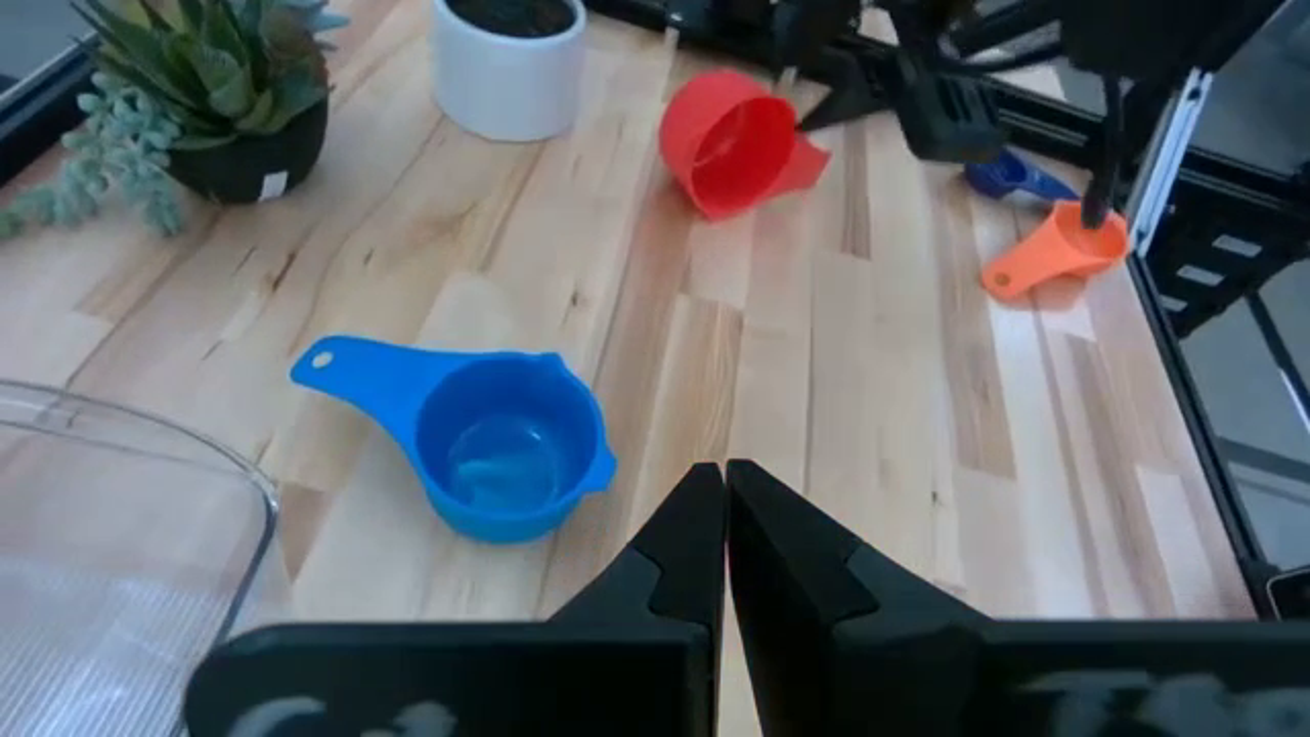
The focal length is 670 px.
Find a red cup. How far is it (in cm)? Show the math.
Pixel: (733, 150)
Opposite edges: (687, 85), (775, 196)
Apparent size = sqrt((775 - 687)**2 + (196 - 85)**2) = 142 px
True size ~ 9.5 cm
Distance from the camera = focal length * true size / apparent size = 670 * 9.5 / 142 = 44.8 cm
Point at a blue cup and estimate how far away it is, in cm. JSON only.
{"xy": [488, 416], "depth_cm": 31.6}
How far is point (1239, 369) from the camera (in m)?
1.858
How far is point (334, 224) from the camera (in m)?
0.378
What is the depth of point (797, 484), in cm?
35.1
